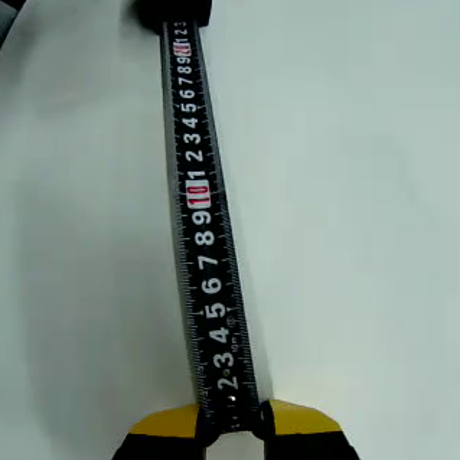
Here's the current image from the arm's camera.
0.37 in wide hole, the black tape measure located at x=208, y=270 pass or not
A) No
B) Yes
A
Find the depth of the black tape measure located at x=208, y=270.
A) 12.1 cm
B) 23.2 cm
A
